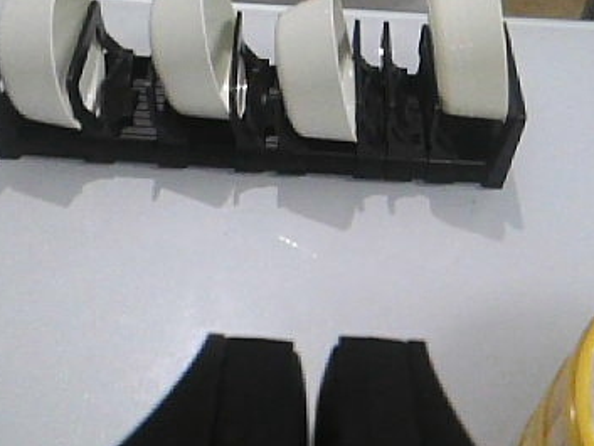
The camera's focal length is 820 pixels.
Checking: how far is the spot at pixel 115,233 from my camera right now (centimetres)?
61
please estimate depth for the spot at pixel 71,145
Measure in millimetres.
650
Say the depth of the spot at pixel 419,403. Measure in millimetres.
98
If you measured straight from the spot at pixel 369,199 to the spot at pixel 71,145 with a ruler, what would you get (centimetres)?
24
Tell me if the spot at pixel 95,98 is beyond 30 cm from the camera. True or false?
True.
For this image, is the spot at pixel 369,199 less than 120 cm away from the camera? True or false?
True.
